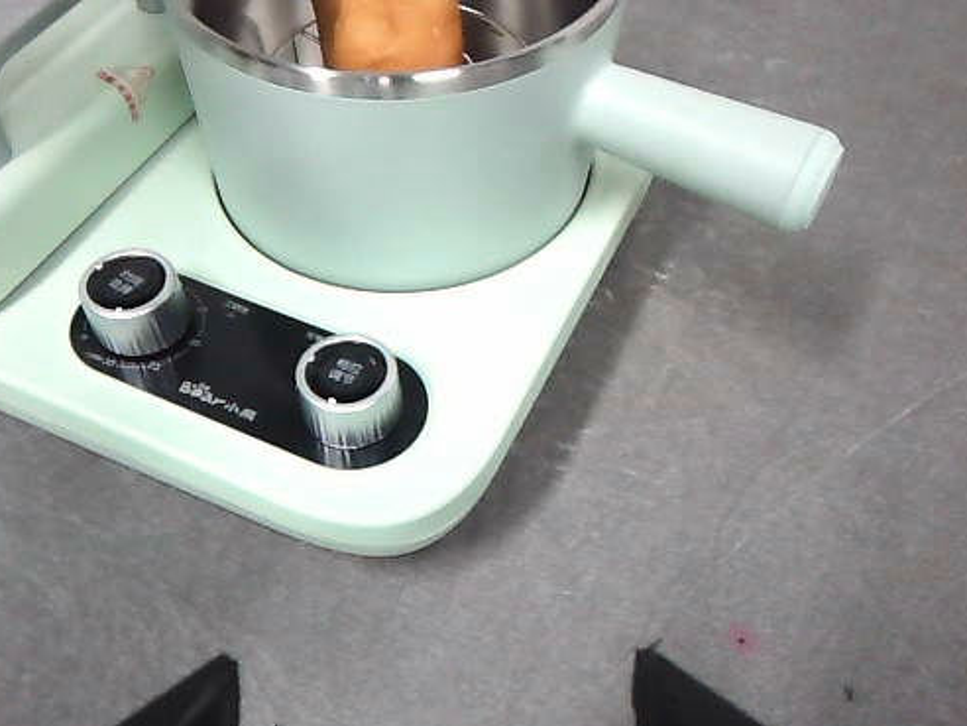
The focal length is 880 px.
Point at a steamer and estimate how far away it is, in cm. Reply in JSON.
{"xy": [398, 166], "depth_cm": 28.0}
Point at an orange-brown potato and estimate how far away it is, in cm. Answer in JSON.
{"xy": [390, 30], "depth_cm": 28.9}
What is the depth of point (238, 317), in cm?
31.9
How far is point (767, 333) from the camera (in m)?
0.387
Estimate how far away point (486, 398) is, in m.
0.300
